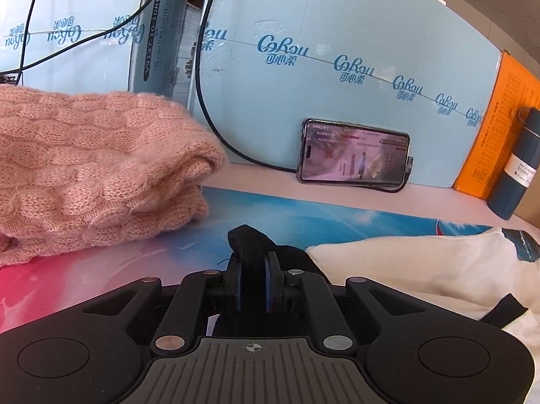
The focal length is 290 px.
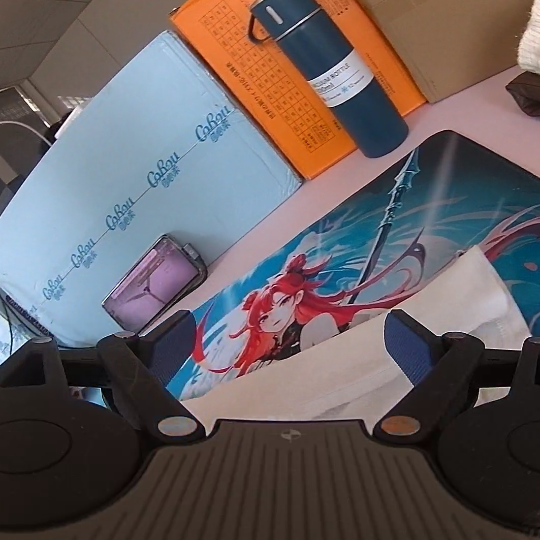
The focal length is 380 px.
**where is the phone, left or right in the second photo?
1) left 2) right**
1

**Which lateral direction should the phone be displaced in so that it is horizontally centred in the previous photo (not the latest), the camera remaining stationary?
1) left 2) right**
1

